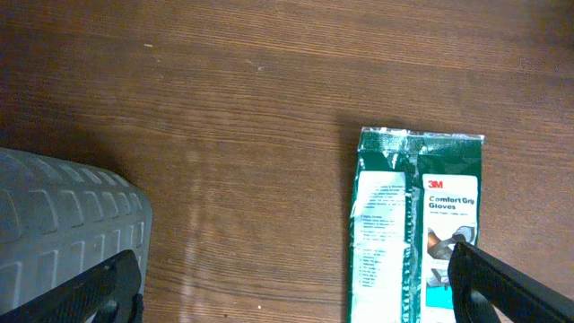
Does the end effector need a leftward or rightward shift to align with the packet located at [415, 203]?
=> right
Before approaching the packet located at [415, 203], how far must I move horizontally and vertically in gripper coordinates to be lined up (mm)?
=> right by 132 mm, down by 96 mm
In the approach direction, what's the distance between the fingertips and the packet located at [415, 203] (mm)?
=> 178 mm
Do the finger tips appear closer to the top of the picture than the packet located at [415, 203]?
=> no
